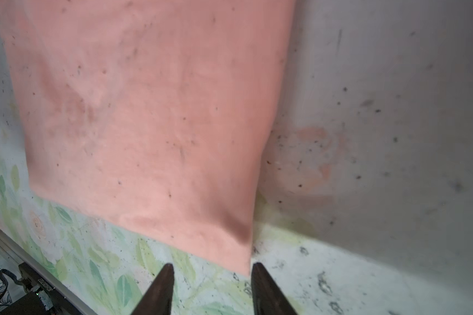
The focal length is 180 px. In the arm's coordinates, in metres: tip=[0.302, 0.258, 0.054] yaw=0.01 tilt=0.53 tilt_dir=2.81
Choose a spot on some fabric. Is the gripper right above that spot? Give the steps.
Fabric: pixel (147, 78)
Where the gripper would land: (230, 242)
Gap right in the image ≈ -0.046 m
Gap up in the image ≈ 0.089 m
Image right, in the arm's axes = (cos(yaw), sin(yaw)) = (cos(0.01), sin(0.01)) = (1.000, 0.010)
Image up, in the arm's axes = (-sin(yaw), cos(yaw)) = (-0.010, 1.000)
Move = gap right × image right + gap up × image up = -0.046 × (1.000, 0.010) + 0.089 × (-0.010, 1.000) = (-0.047, 0.089) m
Target = tip + move = (0.302, 0.258) + (-0.047, 0.089) = (0.255, 0.347) m
Distance to move = √((-0.047)² + 0.089²) = 0.101 m
Lined up (within 0.02 m)? 0.101 ≥ 0.02, so no
